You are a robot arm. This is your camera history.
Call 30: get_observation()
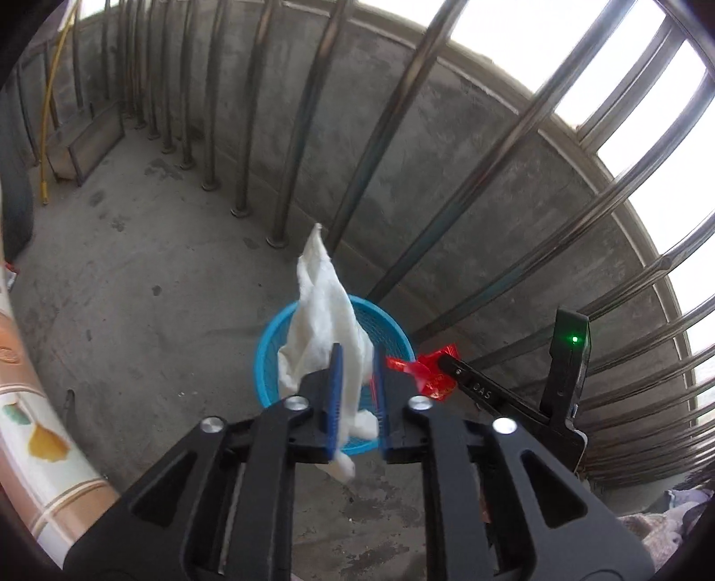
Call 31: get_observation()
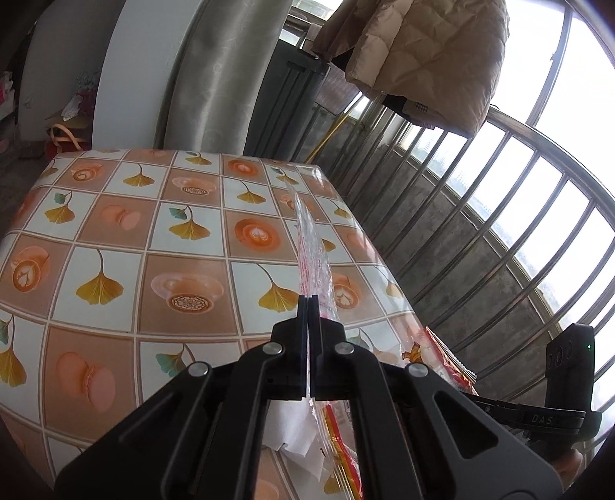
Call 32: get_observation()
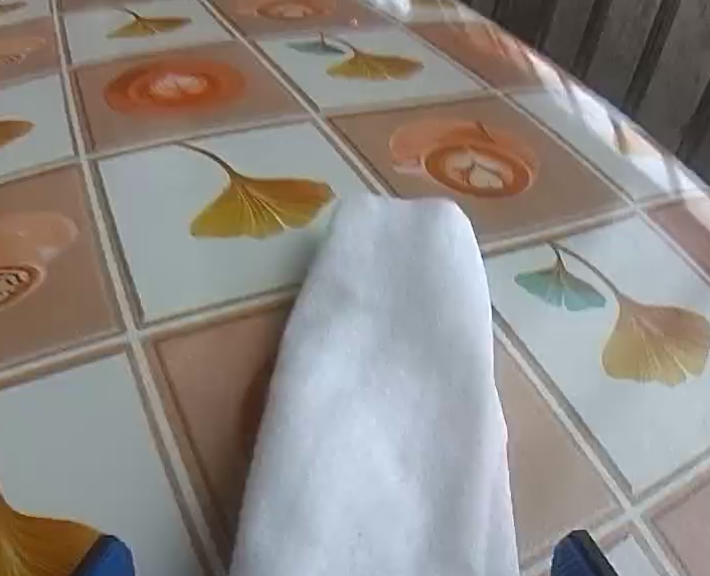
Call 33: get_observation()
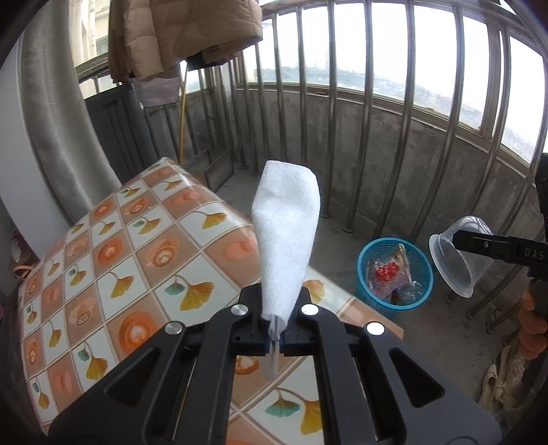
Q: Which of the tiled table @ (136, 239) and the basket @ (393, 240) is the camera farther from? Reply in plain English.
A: That's the basket.
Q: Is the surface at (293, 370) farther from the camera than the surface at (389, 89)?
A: No.
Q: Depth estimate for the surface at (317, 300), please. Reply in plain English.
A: I'd say 220 millimetres.
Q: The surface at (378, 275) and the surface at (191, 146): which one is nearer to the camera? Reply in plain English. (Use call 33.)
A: The surface at (378, 275) is nearer the lens.
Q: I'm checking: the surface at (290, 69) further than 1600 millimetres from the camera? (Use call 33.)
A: No.
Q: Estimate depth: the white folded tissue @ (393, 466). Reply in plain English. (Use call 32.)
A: I'd estimate 120 millimetres.
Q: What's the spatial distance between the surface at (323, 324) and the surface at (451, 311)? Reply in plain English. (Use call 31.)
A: Close to 925 millimetres.
